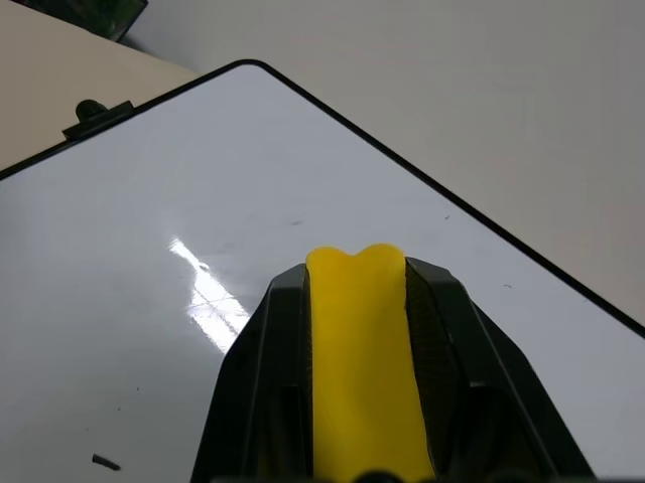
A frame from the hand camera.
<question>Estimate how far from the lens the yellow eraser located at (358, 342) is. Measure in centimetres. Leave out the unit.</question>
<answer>9.1</answer>
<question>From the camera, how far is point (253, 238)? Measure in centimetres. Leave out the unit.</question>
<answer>15.5</answer>
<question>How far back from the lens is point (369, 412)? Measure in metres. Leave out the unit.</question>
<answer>0.082</answer>
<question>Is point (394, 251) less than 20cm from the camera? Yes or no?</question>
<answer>yes</answer>
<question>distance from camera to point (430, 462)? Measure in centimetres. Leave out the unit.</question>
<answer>7.6</answer>
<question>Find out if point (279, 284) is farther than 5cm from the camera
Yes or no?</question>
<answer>yes</answer>
